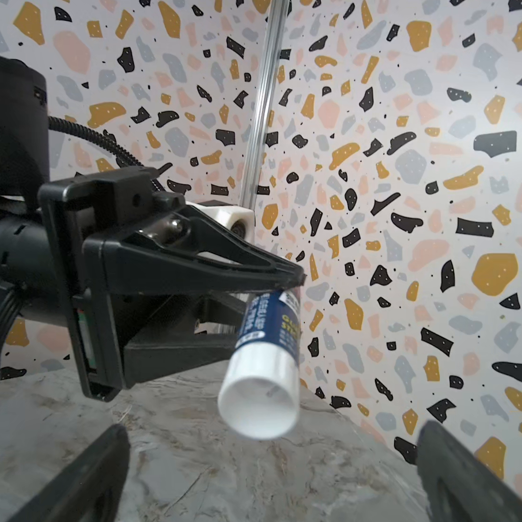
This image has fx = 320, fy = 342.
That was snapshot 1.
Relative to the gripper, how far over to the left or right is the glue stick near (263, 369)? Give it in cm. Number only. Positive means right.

-0.2

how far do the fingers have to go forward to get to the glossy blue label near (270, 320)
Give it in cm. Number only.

3.5

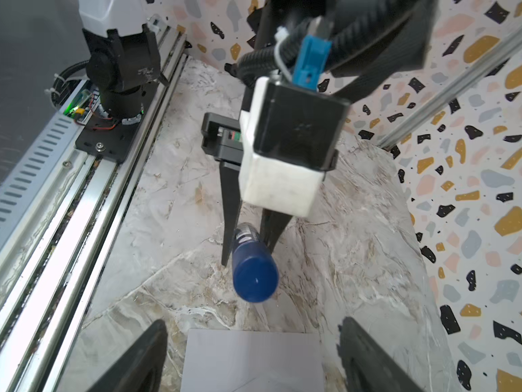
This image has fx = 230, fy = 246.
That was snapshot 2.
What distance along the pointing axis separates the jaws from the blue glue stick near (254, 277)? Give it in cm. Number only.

2.7

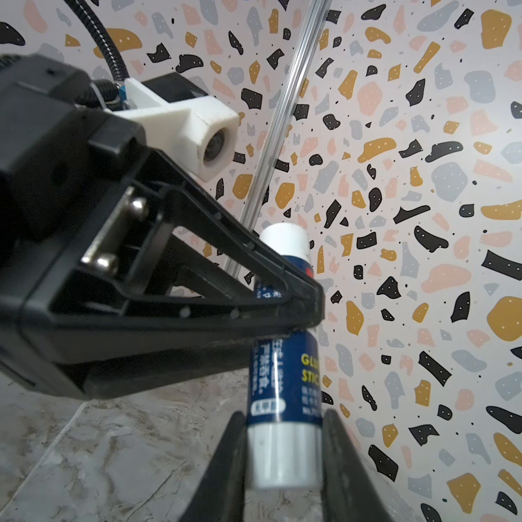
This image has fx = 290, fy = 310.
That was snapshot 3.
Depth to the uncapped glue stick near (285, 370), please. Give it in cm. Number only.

9.3

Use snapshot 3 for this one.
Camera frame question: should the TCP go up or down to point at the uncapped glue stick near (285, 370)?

up

